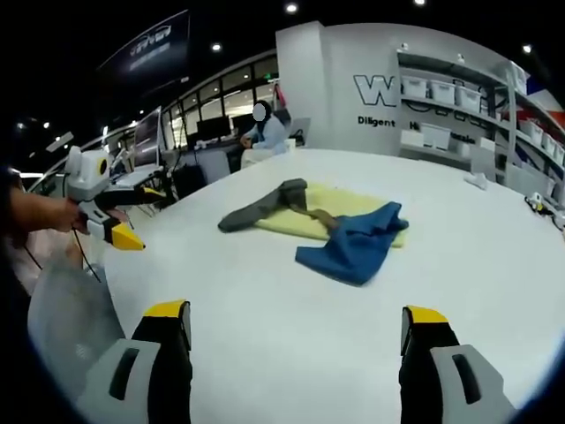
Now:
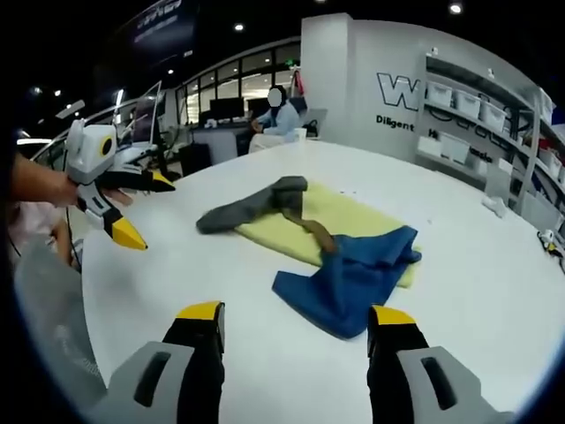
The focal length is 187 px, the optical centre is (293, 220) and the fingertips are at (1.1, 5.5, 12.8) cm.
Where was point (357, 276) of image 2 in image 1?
[359, 242]
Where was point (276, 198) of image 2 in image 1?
[284, 197]
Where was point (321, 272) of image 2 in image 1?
[331, 242]
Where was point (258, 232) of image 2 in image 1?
[274, 223]
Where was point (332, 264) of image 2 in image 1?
[338, 236]
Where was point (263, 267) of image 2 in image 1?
[284, 247]
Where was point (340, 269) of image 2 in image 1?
[345, 238]
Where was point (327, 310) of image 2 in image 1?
[340, 267]
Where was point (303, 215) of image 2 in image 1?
[308, 207]
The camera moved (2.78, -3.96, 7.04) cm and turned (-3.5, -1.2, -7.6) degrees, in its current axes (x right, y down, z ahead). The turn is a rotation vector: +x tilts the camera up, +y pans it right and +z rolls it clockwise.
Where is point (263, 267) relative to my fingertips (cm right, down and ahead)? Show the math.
Same point in image 1: (284, 247)
Lens distortion: small
With the camera's turn undone = (284, 247) rotated by (3.5, 1.2, 7.6) degrees = (285, 234)
Disparity in y = 234 - 267 = -33 px
Pixels from centre = 234 - 220 = 14 px
Depth = (focal length · move down - pixels from centre · move ahead) / disparity = (187 · (-3.96) - 14 · 7.04) / (-33) = (-740.52 - 98.56) / (-33) = -839.08 / (-33) = 25.4 cm
Right of the camera = (x - centre x) · depth / focal length = (263 - 293) · 25.4 / 187 = -4.1 cm
Down from the camera = (y - centre y) · depth / focal length = (267 - 220) · 25.4 / 187 = 6.4 cm
From the fingertips = (right, down, depth) - fingertips = (-4.1, 6.4, 25.4) - (1.1, 5.5, 12.8) = (-5.2, 0.9, 12.6) cm
If I closed now, would that point be between the fingertips? no
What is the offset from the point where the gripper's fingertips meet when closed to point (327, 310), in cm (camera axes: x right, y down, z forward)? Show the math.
Same point in image 1: (340, 267)
Lens distortion: too large to triangulate
Depth by eye ≈ 18.5 cm
Right of the camera ≈ 3.7 cm
Down from the camera ≈ 9.8 cm
From the fingertips = (right, down, depth) - fingertips = (3.7, 9.8, 18.5) - (1.1, 5.5, 12.8) = (2.6, 4.3, 5.7) cm
If I closed now, would that point be between the fingertips? no
